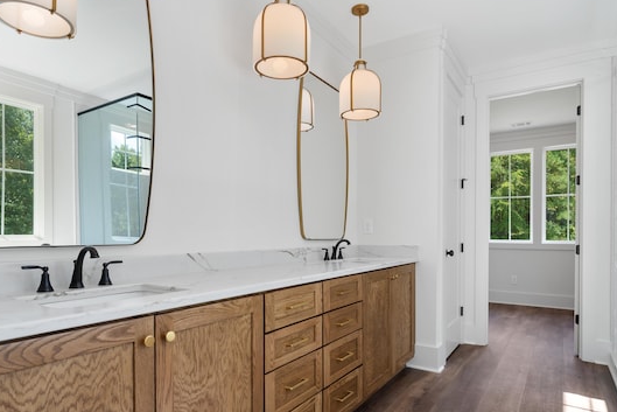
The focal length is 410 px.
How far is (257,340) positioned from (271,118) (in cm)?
144

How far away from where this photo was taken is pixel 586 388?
2.80 meters

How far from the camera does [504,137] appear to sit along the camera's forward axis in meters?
6.15

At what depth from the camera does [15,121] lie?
1302mm

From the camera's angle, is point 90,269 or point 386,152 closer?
point 90,269

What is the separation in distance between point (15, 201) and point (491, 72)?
391cm

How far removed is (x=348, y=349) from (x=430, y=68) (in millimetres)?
2247

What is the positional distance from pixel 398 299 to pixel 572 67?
2556 millimetres

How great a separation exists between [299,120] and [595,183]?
2545 mm

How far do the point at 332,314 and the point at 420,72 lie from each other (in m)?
2.16

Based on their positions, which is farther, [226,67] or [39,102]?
[226,67]

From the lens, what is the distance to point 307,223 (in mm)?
2823

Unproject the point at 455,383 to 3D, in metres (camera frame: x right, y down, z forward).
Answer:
(1.03, 1.24, 2.86)

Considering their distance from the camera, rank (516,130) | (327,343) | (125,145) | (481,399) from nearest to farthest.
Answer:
1. (125,145)
2. (327,343)
3. (481,399)
4. (516,130)

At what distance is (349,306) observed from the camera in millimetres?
2192

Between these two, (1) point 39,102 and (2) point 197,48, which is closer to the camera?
(1) point 39,102

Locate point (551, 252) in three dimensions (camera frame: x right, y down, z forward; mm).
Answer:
(3357, 649, 5705)

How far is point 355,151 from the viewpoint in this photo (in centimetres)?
353

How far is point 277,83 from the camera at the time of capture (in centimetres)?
257

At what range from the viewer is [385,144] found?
3415 mm

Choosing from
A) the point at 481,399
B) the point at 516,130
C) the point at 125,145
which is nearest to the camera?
the point at 125,145

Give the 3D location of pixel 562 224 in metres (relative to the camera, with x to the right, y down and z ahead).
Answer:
(3.53, 0.26, 5.73)

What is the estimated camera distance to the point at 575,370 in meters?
3.15
